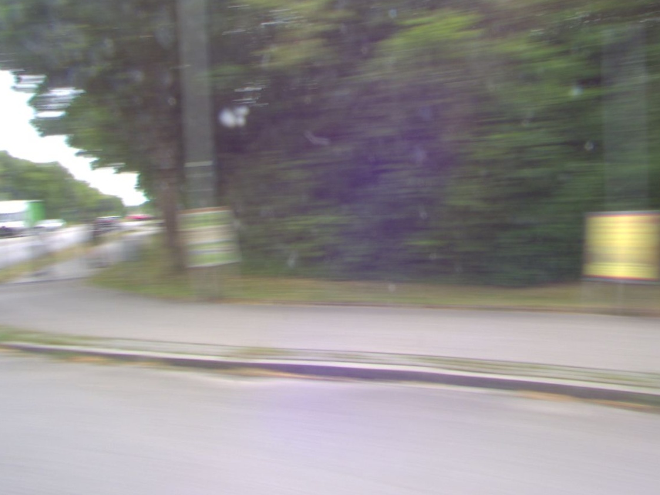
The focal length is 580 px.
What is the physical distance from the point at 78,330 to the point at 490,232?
6092 millimetres

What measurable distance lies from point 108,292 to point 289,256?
3638 mm

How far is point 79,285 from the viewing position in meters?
14.0

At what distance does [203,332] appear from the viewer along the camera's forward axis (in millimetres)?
7454

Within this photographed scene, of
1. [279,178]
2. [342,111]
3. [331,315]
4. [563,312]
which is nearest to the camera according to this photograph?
[563,312]

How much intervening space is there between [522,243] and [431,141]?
2130 mm

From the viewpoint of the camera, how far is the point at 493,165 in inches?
345

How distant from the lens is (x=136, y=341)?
7.23 meters

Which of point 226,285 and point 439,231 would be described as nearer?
point 439,231

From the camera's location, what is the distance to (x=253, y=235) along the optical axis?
13876 mm

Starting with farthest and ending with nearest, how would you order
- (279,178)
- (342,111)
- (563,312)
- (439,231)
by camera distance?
(279,178) → (342,111) → (439,231) → (563,312)

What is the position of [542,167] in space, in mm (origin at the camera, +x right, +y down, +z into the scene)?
(3304, -1204, 8707)

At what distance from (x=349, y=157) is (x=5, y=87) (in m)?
9.29

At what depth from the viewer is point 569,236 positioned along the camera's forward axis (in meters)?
8.45

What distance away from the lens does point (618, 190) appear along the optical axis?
27.2 ft

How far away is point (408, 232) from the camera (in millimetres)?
10365

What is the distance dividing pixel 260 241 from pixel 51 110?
47.8 ft

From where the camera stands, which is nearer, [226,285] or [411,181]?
[411,181]

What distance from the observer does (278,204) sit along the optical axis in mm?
12005

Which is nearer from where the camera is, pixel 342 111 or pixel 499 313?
pixel 499 313

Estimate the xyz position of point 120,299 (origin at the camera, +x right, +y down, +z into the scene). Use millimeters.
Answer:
(-3771, 897, 10788)

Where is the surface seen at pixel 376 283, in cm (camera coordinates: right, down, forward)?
(85, 63, 1034)

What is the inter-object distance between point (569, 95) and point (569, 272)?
2571 millimetres
